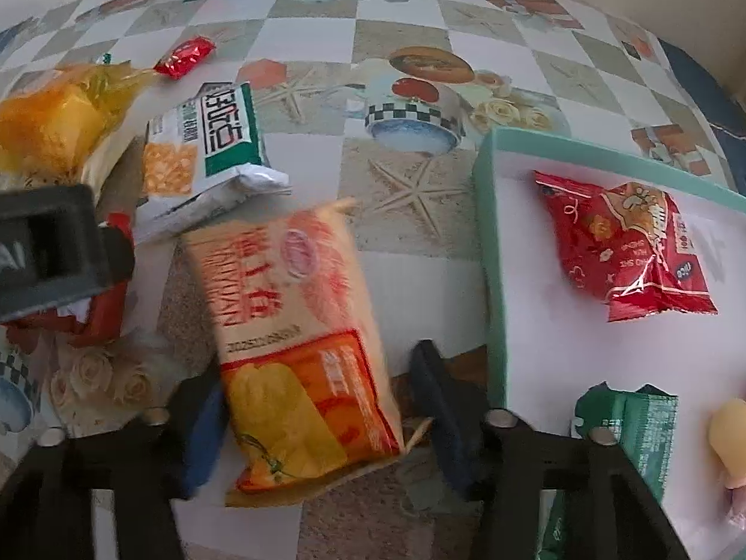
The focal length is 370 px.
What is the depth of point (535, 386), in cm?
11.7
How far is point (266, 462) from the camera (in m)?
0.089
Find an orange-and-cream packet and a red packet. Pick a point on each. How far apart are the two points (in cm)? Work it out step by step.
Orange-and-cream packet: pixel (314, 411), depth ≈ 9.3 cm
Red packet: pixel (624, 246), depth ≈ 10.1 cm
Difference in the image plane ≈ 12.1 cm
Depth difference = 10.1 − 9.3 = 0.8 cm
Distance = √(difference in the image plane² + depth difference²) = √(12.1² + 0.8²) = 12.1 cm
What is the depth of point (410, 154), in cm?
17.0
